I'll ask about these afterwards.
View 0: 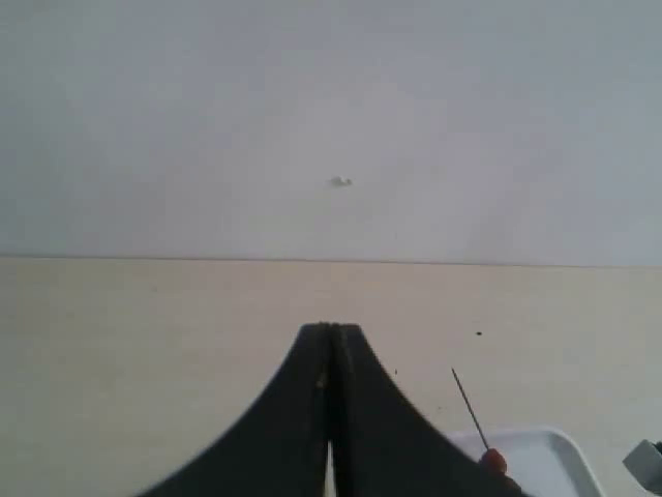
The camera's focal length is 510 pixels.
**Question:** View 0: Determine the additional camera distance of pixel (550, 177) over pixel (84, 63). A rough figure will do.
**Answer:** 17 centimeters

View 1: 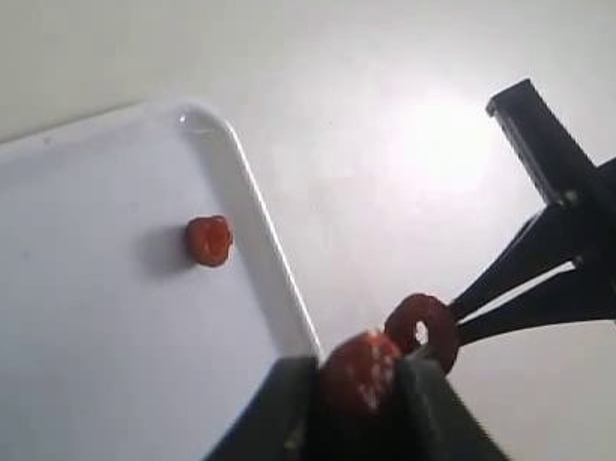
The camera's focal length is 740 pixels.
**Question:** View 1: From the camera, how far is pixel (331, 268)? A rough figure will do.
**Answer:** 42 centimeters

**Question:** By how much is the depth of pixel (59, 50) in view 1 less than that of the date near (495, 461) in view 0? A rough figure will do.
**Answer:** 13 centimeters

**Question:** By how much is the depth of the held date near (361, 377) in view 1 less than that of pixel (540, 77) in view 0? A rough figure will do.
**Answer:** 39 centimeters

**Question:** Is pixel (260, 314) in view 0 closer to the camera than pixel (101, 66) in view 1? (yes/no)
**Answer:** no

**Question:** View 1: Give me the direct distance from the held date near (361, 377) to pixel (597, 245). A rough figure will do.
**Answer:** 21 centimeters

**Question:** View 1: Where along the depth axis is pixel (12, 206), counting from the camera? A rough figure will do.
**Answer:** 30 centimeters

